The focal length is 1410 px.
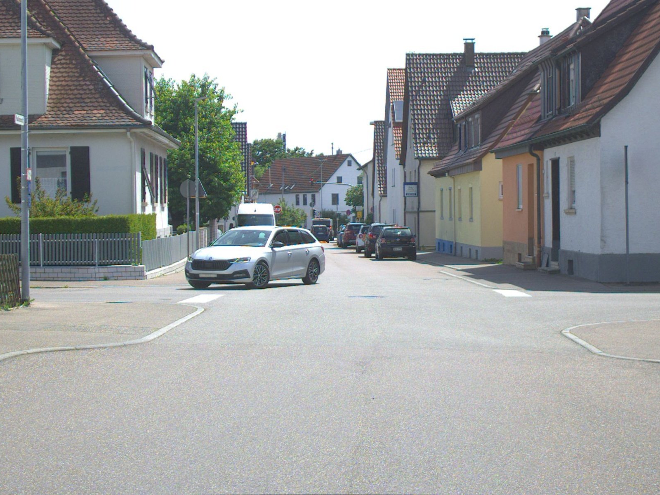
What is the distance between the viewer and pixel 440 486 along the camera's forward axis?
813 cm

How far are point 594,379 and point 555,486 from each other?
623 centimetres

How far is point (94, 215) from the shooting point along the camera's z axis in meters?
37.4

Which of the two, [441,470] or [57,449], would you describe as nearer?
[441,470]

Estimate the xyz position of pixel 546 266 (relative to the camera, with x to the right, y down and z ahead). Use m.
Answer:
(6.41, 0.55, 41.97)

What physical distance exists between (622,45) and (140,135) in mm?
14227

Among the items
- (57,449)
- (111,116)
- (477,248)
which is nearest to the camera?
(57,449)

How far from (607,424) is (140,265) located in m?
27.1

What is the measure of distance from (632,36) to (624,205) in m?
6.61

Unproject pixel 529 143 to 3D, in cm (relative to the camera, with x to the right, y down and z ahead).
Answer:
(610, -316, 4327)

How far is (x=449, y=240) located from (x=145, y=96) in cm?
2613

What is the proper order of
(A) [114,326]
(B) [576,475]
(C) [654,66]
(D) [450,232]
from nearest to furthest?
(B) [576,475]
(A) [114,326]
(C) [654,66]
(D) [450,232]

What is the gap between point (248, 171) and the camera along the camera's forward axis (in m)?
63.4

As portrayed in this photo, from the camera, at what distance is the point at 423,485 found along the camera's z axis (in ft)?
27.4

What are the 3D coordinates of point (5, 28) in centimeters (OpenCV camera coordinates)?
(-981, -657, 4255)

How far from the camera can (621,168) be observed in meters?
33.5

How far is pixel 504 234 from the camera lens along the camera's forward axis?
5386cm

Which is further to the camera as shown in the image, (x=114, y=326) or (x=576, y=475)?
(x=114, y=326)

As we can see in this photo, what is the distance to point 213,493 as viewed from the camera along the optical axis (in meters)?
8.00

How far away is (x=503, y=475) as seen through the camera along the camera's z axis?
8664 mm

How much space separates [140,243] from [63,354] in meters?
21.8

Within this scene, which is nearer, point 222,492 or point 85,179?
point 222,492

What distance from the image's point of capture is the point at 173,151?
51295mm
